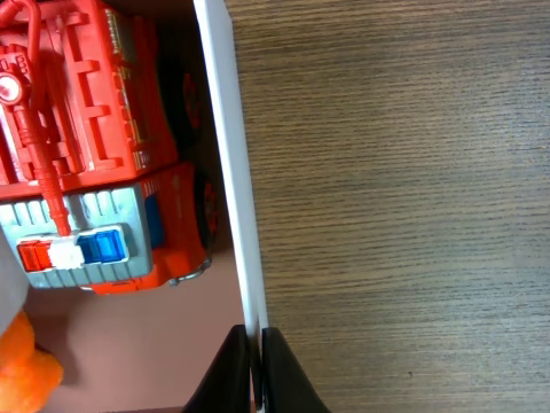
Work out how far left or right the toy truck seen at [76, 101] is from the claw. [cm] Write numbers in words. Left: five centimetres.
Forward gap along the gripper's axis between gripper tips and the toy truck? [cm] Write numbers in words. Three centimetres.
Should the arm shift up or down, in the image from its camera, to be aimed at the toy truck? Up.
